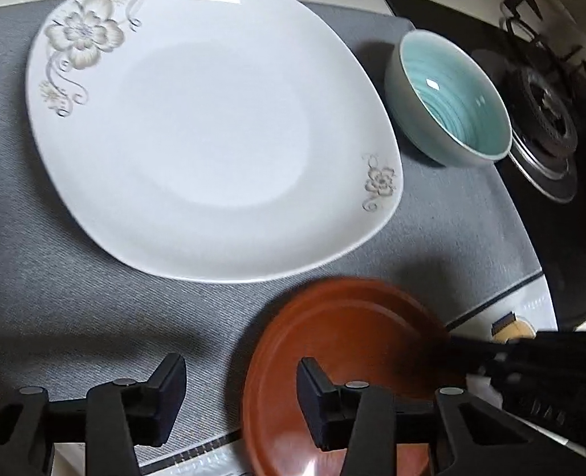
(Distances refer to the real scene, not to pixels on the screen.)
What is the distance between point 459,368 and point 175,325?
6.63 inches

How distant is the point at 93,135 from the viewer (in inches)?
7.81

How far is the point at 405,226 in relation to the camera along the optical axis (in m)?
0.29

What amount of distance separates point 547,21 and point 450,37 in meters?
0.38

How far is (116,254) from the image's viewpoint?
0.17 meters

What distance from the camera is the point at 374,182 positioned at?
10.02 inches

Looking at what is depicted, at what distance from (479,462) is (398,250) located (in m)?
0.22

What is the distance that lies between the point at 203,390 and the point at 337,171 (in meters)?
0.15

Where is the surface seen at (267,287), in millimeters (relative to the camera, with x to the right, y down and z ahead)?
(-13, 26, 227)

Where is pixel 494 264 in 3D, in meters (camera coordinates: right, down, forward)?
(0.164, 0.019, 0.318)

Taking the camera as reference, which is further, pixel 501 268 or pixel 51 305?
pixel 501 268

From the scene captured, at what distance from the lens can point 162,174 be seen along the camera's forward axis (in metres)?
0.22

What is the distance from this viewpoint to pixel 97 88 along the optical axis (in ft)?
0.69

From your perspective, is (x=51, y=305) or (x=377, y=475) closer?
(x=377, y=475)

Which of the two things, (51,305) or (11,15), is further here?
(11,15)

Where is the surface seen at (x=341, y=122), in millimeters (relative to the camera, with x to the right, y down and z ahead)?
(32, -75, 271)

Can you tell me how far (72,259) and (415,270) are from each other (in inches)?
8.29

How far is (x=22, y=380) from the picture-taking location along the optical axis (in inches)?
6.31

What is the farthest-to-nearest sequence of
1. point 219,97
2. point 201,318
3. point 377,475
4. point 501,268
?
point 501,268
point 219,97
point 201,318
point 377,475

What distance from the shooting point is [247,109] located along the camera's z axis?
0.26 metres

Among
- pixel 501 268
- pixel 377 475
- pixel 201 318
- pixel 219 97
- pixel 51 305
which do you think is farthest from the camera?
pixel 501 268

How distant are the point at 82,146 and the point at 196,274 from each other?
88 mm

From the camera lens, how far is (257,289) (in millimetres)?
224
